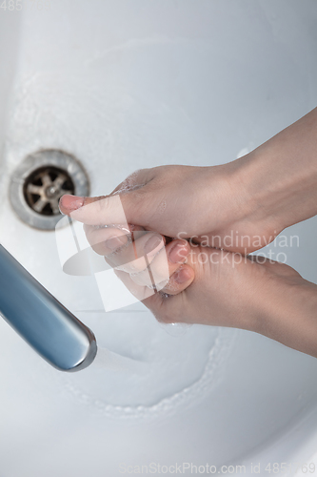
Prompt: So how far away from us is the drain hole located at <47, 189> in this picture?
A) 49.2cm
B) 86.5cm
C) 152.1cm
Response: A)

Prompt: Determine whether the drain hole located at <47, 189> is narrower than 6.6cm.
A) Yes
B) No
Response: A)

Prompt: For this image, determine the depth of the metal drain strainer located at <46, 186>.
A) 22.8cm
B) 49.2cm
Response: B)

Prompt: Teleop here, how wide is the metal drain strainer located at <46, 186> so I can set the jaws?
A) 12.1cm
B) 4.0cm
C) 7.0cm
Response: C)

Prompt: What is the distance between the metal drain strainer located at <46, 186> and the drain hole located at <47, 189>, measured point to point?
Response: 0.3cm

